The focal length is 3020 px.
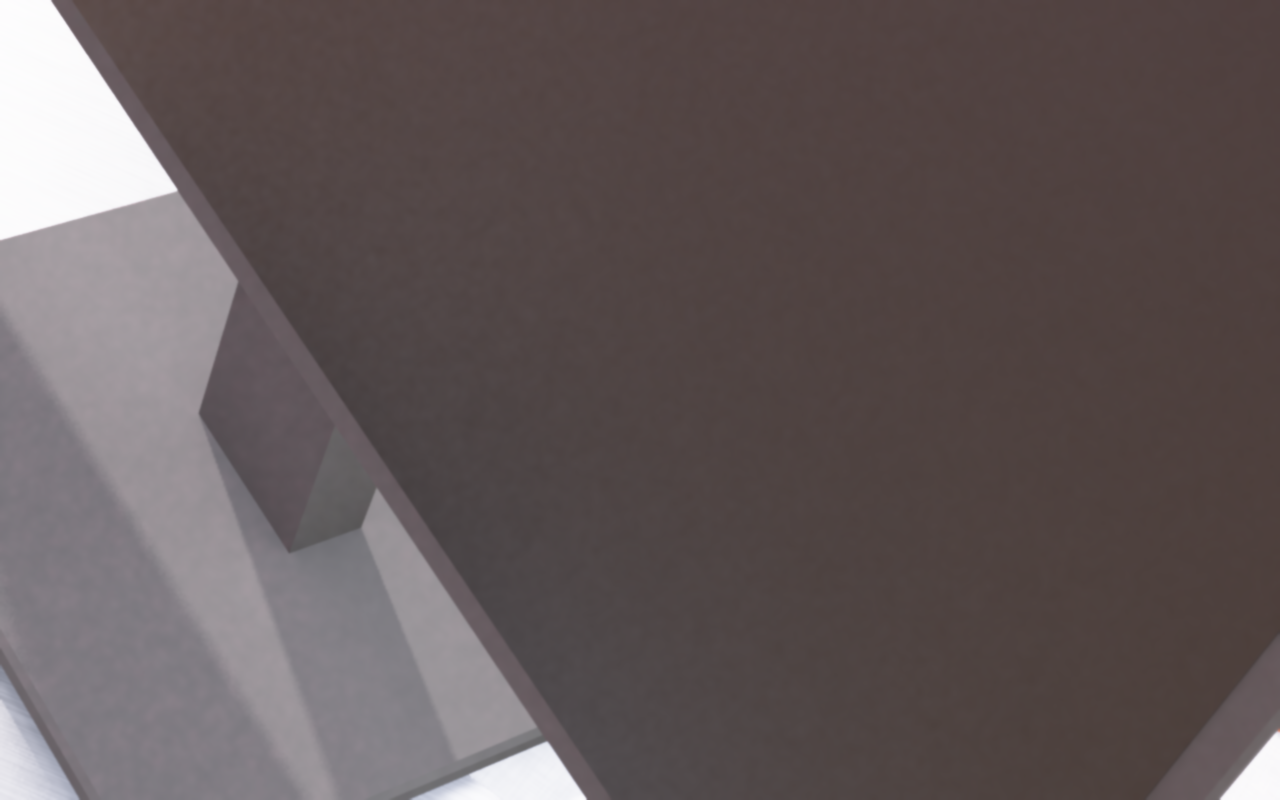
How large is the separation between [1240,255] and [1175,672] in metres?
0.088

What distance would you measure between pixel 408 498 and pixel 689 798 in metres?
0.122

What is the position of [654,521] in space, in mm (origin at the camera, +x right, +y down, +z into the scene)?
(3, 28, 700)

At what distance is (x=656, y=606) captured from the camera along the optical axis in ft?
2.327

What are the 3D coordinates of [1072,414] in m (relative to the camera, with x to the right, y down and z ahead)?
(0.082, 0.003, 0.573)

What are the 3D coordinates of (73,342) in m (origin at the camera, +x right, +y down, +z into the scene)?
(-0.170, -0.017, 0.904)

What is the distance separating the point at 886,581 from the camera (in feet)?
2.082

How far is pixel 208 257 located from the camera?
3.087ft

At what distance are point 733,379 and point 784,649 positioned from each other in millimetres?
63

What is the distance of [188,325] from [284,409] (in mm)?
80

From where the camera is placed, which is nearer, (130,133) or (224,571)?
(224,571)

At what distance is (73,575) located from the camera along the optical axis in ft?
2.796

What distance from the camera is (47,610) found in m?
0.842

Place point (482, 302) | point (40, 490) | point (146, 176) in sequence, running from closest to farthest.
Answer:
1. point (482, 302)
2. point (40, 490)
3. point (146, 176)

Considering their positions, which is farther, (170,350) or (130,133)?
(130,133)

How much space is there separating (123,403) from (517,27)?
258mm

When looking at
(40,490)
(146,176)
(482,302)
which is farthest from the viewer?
(146,176)

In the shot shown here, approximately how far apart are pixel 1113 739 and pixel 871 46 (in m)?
0.143

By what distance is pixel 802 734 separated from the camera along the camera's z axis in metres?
0.676

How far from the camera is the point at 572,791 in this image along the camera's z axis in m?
0.869

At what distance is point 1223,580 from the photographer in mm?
553

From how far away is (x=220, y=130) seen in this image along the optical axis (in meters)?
0.817
